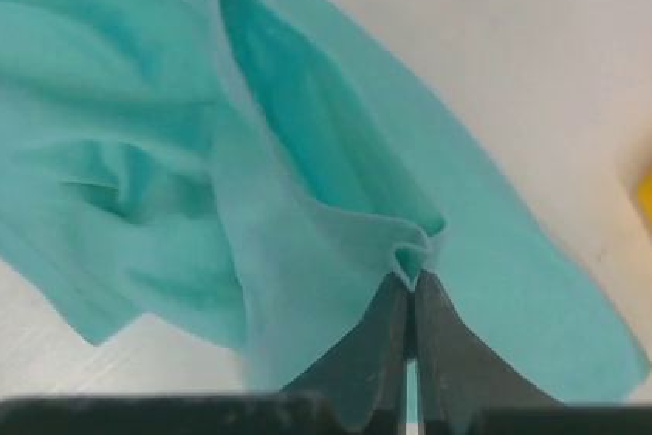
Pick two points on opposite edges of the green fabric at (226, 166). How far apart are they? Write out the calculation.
True size ≈ 25.3 cm
Edge pixels: (82, 334), (351, 22)
Size in pixels = √((351 - 82)² + (334 - 22)²) = 412 px
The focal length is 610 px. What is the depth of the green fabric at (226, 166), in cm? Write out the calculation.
Distance = focal length × true size / size in pixels = 610 × 25.3 / 412 = 37.5 cm
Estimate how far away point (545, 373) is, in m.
0.451
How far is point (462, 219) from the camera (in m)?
0.424
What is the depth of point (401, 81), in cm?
40.3
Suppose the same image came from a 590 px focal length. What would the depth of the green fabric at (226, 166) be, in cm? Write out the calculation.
Distance = focal length × true size / size in pixels = 590 × 25.3 / 412 = 36.2 cm
